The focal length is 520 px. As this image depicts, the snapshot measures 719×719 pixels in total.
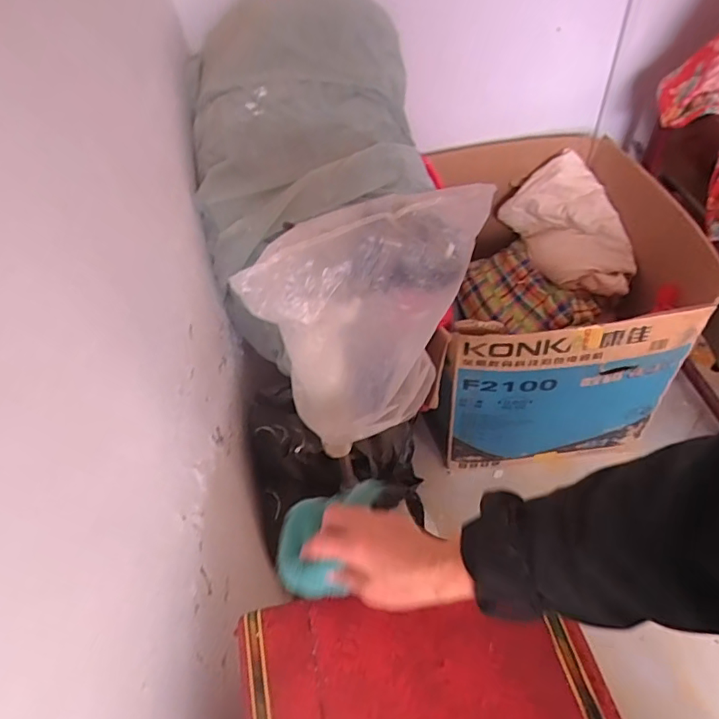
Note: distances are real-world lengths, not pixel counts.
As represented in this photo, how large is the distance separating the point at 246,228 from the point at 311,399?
403 mm

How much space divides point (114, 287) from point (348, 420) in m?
0.37

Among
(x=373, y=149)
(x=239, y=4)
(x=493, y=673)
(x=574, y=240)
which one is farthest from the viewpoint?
(x=574, y=240)

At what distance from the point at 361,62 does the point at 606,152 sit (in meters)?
0.73

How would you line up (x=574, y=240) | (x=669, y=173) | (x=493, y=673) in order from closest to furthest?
(x=493, y=673), (x=669, y=173), (x=574, y=240)

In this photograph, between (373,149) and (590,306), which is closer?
(373,149)

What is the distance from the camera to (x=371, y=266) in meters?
0.51

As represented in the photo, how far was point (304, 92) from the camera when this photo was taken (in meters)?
0.92

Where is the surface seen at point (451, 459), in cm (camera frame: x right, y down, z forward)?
(24.0, 26.0, 135.1)

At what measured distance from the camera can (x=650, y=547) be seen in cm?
35.8

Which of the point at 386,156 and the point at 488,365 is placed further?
the point at 488,365

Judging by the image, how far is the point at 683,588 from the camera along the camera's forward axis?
13.87 inches

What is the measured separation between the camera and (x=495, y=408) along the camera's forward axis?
1179 mm

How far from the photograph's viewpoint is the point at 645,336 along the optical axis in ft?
3.33

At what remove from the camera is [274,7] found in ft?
2.94

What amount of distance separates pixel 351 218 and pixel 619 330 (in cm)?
70.3

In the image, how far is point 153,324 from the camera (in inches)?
29.53

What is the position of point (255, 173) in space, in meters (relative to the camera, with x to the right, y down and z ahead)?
(-0.189, -0.339, 0.947)

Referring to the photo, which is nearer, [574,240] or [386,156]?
[386,156]

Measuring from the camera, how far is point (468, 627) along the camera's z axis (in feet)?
1.69

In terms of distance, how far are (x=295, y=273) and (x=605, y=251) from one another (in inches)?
45.81

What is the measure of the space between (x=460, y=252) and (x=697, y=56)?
1000 mm

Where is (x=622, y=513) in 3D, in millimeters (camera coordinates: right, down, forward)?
(186, 108, 367)
